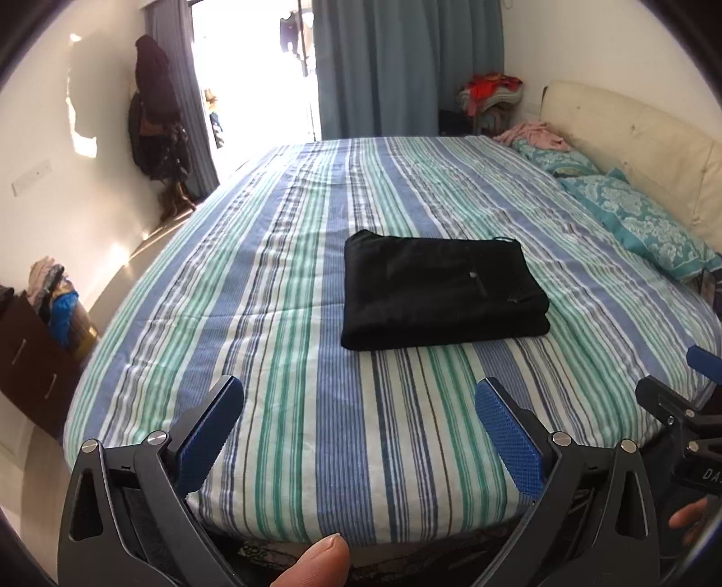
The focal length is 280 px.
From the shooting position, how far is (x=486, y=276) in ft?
1.286

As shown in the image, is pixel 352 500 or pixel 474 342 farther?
pixel 474 342

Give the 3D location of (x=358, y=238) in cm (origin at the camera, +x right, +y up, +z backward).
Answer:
(0.0, 11.1, -49.6)

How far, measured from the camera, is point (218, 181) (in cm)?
239.0

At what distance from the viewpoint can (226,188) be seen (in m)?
0.997

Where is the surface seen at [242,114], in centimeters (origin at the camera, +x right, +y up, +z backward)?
(-134.6, 215.7, -252.5)

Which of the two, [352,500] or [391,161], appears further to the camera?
[391,161]

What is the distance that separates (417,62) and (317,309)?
7.847ft

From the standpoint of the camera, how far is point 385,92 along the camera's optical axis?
6.271 feet

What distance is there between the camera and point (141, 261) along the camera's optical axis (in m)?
1.609

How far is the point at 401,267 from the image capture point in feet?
1.389

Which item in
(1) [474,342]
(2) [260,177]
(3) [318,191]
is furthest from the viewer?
(2) [260,177]

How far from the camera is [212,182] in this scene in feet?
7.737

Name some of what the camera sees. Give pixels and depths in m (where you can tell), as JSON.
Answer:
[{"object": "dark dresser", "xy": [31, 356]}, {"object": "striped bedspread", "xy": [316, 253], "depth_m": 0.563}]

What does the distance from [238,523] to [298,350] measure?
0.792ft

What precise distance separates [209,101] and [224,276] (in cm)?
299.3

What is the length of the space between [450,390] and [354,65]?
256.2cm

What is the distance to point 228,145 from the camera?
2.648 metres
